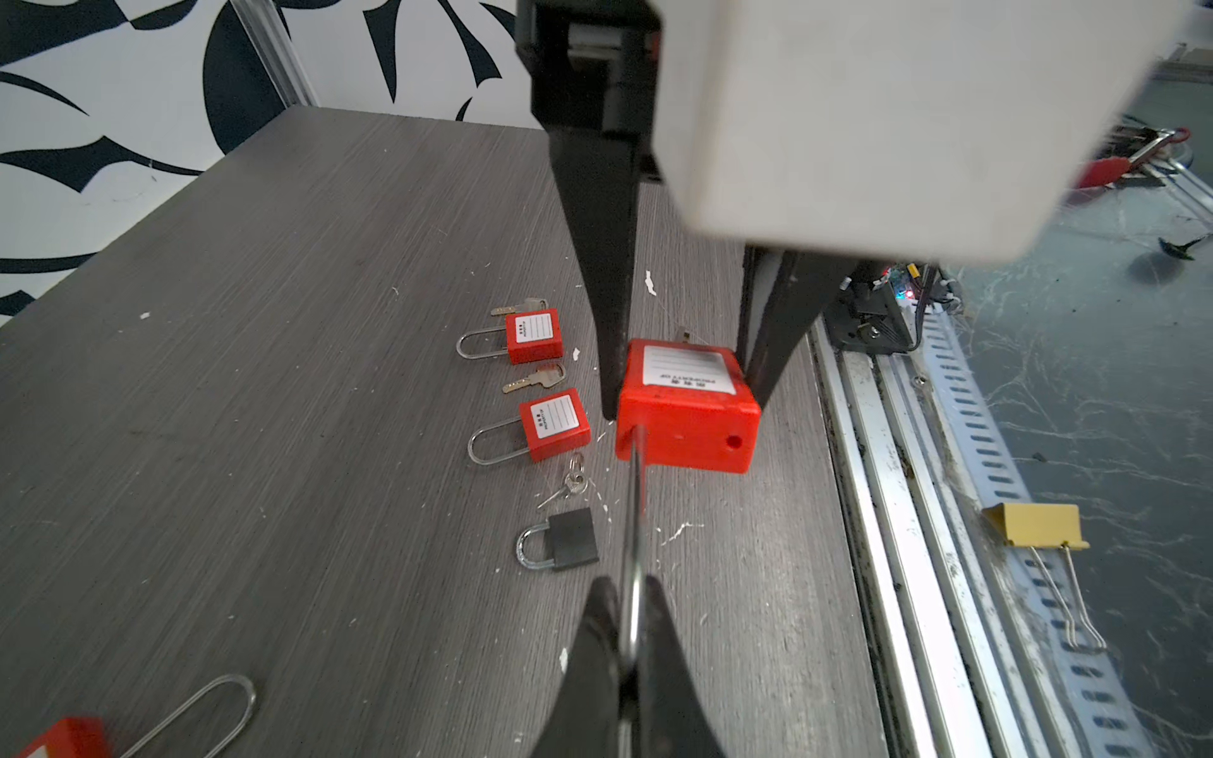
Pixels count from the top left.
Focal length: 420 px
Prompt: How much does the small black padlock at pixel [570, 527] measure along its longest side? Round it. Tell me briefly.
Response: The maximum extent of the small black padlock at pixel [570, 527] is roughly 0.05 m.

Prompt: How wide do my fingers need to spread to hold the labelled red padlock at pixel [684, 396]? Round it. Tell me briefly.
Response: The labelled red padlock at pixel [684, 396] measures 0.04 m across.

